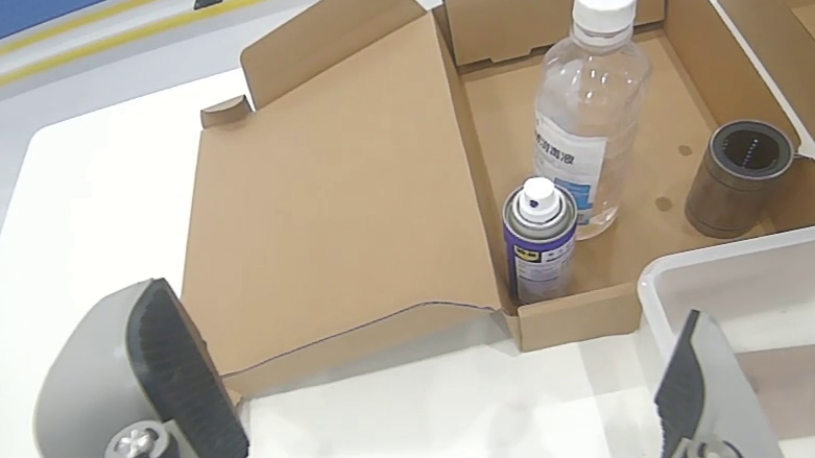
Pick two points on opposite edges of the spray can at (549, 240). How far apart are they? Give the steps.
True size ~ 4.1 cm
Endpoints: (505, 240), (575, 240)
Size in the image = 575 - 505 = 70 px
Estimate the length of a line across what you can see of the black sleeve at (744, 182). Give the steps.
True size ~ 4.7 cm
Endpoints: (700, 164), (770, 193)
Size in the image = sqrt((770 - 700)**2 + (193 - 164)**2) = 76 px
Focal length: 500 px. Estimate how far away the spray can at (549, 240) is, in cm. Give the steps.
Distance = focal length * true size / size in the image = 500 * 4.1 / 70 = 29.3 cm
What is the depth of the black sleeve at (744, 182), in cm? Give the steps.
Distance = focal length * true size / size in the image = 500 * 4.7 / 76 = 30.9 cm
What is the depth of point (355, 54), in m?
0.473
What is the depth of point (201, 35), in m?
2.145
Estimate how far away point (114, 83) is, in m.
2.098
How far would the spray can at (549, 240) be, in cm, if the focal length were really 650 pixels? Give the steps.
Distance = focal length * true size / size in the image = 650 * 4.1 / 70 = 38.1 cm
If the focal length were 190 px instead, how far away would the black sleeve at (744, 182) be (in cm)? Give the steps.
Distance = focal length * true size / size in the image = 190 * 4.7 / 76 = 11.8 cm
